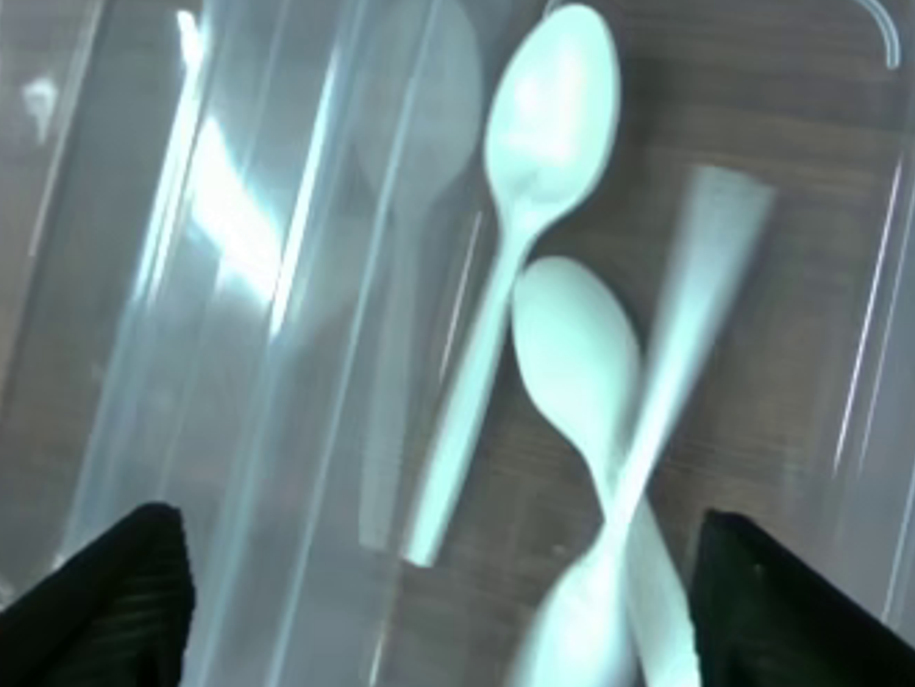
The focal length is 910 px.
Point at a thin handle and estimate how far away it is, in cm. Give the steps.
Position in the image: (468, 390)
Edge pixels: (415, 564), (518, 237)
Apparent span = √((518 − 415)² + (564 − 237)²) = 343 px
Physical span ≈ 10.2 cm
Distance = focal length × physical span ÷ apparent span = 910 × 10.2 ÷ 343 = 27.1 cm
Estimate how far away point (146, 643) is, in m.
0.08
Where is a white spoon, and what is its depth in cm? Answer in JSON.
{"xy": [554, 107], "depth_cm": 25.8}
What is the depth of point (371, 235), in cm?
28.6
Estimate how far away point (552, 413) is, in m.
0.25
